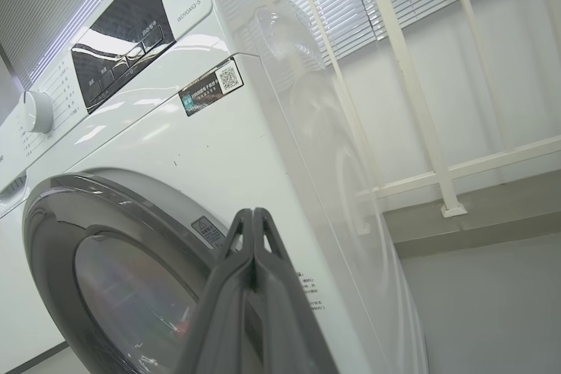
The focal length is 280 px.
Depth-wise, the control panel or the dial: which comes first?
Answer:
The control panel.
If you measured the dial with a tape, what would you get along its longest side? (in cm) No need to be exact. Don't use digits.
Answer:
Five centimetres.
